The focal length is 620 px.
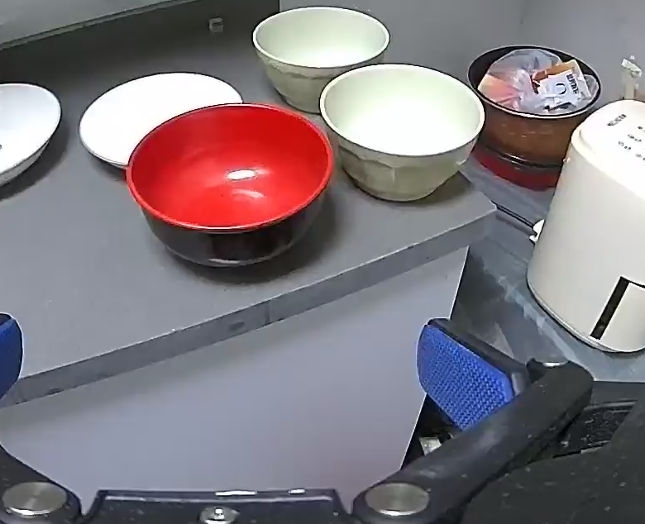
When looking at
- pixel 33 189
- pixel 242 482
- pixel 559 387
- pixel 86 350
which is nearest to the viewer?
pixel 559 387

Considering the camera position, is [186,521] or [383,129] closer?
[186,521]

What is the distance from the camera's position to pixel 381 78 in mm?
594

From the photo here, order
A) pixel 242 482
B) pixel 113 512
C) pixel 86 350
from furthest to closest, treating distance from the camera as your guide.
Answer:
pixel 242 482 → pixel 86 350 → pixel 113 512

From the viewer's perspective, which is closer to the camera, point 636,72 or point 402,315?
point 402,315

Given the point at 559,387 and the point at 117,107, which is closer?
the point at 559,387

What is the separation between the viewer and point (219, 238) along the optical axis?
43.5cm

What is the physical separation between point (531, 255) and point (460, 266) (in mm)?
259

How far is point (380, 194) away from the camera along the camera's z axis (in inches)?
22.02

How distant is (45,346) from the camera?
1.439ft

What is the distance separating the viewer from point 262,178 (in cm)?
54.7

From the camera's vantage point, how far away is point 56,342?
1.451 feet

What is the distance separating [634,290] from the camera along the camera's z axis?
65.7 centimetres

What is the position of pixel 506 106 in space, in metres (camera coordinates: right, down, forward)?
(0.299, -0.236, 0.922)

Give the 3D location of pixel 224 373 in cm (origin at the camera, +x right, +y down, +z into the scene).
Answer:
(-8.4, 10.0, 53.0)

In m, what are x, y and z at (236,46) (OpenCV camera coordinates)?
(-0.112, -0.290, 0.782)

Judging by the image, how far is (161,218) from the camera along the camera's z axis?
17.01 inches

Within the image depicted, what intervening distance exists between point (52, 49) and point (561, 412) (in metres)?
0.825

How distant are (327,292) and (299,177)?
103 mm

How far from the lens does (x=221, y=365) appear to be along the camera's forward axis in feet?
1.705

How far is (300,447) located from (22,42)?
63.5 cm

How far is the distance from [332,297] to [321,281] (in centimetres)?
2.6

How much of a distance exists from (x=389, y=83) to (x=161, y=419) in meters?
0.394
